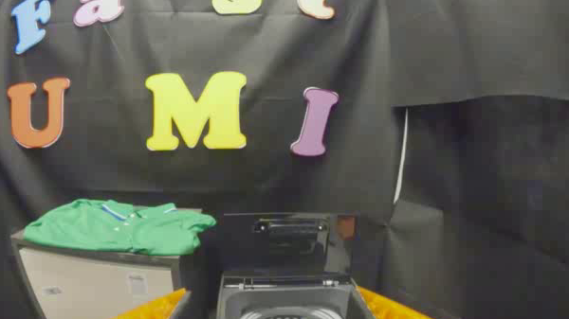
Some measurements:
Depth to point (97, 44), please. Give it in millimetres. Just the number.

925

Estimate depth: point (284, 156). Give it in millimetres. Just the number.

1159

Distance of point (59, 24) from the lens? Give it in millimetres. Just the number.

858

